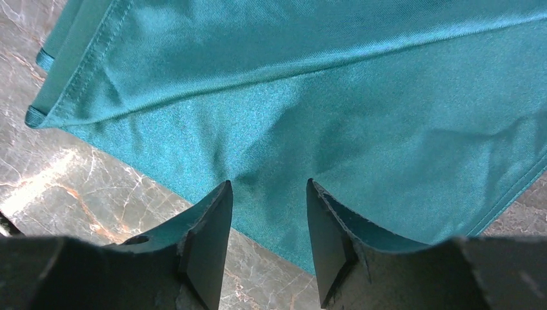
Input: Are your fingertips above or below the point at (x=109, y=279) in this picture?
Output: The fingertips appear above the point at (x=109, y=279) in the picture.
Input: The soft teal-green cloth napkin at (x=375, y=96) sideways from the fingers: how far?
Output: 5.6 cm to the right, roughly.
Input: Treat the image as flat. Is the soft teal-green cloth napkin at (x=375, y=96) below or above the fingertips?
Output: In the image, the soft teal-green cloth napkin at (x=375, y=96) is above the fingertips.
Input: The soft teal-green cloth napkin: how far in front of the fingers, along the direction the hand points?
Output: Roughly 3.7 cm.
